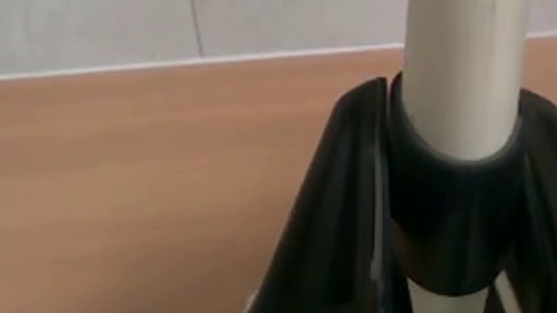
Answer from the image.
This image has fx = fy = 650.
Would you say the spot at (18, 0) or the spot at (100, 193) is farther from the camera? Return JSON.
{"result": "spot at (18, 0)"}
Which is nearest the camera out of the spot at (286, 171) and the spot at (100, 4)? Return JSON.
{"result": "spot at (286, 171)"}
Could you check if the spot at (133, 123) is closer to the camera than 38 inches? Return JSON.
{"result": true}
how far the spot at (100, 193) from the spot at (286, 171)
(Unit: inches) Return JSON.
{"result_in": 5.7}
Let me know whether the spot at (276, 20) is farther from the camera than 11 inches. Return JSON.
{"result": true}
